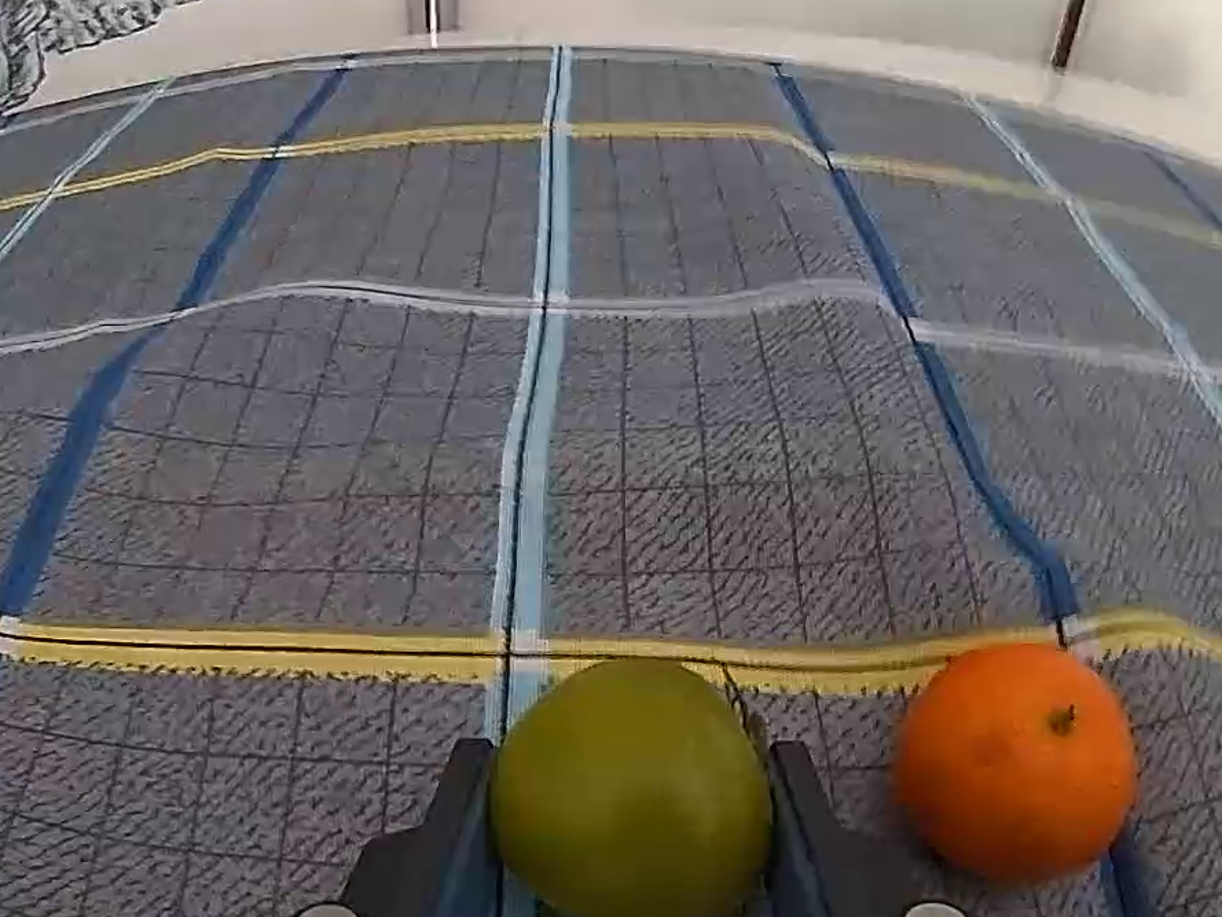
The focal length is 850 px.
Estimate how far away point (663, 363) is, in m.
0.197
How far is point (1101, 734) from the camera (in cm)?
10.7
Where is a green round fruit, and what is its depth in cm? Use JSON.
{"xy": [626, 784], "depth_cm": 9.5}
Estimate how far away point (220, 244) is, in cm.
22.8
